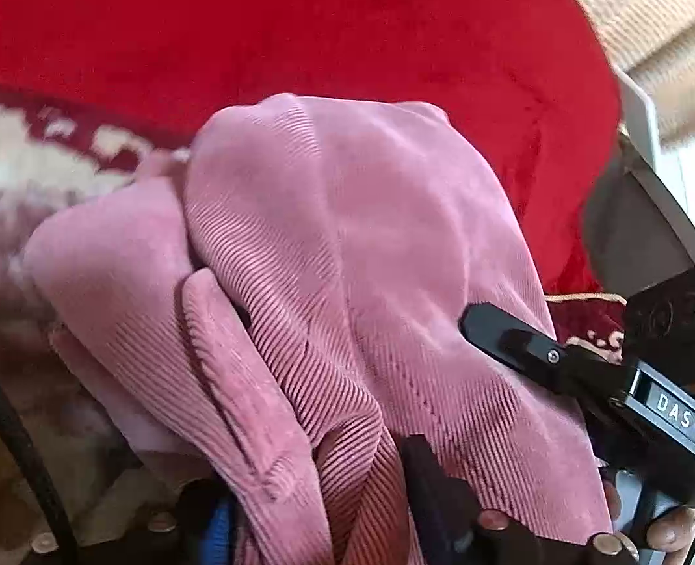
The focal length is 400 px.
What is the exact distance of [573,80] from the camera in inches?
23.93

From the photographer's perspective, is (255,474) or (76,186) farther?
(76,186)

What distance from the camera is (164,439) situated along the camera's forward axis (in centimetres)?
10.0

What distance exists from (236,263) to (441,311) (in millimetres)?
77

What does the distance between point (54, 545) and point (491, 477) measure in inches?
4.80

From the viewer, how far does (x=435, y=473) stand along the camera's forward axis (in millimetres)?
92

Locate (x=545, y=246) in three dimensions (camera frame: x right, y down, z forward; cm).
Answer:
(37.6, -7.8, 69.1)

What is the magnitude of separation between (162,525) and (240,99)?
0.384m

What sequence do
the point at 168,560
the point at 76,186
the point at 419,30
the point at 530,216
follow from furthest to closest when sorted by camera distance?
the point at 530,216 > the point at 419,30 > the point at 76,186 > the point at 168,560

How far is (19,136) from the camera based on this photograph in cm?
20.3

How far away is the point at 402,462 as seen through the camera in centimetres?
10.2

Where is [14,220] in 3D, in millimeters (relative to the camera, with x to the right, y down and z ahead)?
(-191, -45, 171)

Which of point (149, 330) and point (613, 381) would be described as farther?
point (613, 381)

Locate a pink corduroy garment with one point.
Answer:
(325, 233)

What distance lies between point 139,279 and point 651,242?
1.107m

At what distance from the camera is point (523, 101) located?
56.8 centimetres

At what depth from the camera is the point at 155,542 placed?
0.062 meters

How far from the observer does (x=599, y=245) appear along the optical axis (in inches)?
37.05
